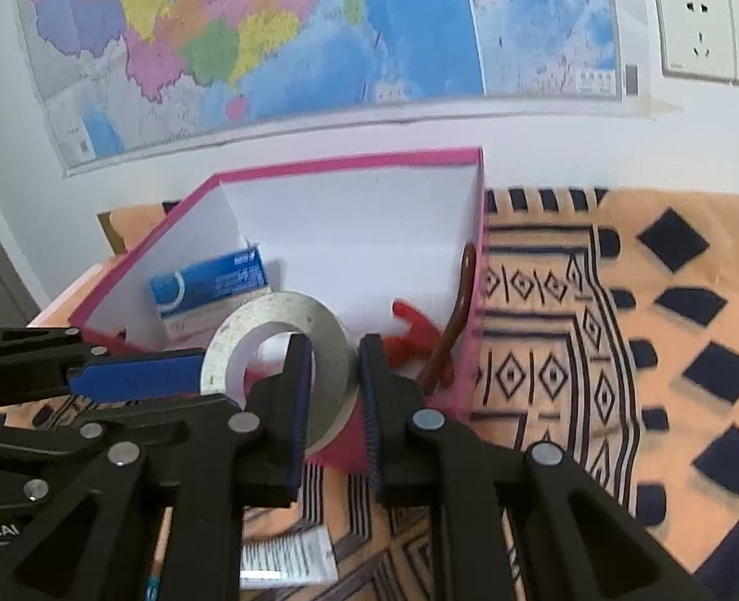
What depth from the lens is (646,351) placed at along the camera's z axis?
0.818ft

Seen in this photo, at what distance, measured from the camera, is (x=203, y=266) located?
325 millimetres

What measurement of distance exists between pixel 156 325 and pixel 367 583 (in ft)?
0.960

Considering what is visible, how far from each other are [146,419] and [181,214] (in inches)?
12.40

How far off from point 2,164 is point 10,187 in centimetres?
7.9

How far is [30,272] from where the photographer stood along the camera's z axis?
3.451ft

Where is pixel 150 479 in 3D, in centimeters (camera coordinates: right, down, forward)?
(-4.3, 3.9, 6.5)

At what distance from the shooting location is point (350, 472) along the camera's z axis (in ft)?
0.777

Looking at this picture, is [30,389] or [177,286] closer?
[30,389]

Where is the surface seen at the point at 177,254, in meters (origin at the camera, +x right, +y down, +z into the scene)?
(-0.193, -0.042, 0.359)

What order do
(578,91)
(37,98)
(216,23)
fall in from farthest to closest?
(37,98) → (216,23) → (578,91)

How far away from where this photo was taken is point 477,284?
0.194 m

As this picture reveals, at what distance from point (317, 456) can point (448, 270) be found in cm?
20.8

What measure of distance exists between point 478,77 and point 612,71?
0.413ft

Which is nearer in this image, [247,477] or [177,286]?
[247,477]

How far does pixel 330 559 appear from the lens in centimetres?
19.0

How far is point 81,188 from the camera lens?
605mm

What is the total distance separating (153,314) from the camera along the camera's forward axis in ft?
1.096

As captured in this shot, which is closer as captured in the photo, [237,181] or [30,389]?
[30,389]

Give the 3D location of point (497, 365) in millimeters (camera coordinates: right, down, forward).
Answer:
(96, 50, 280)

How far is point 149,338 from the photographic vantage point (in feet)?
1.085

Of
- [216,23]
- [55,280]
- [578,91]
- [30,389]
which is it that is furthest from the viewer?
[55,280]

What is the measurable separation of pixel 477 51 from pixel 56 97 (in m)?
0.704
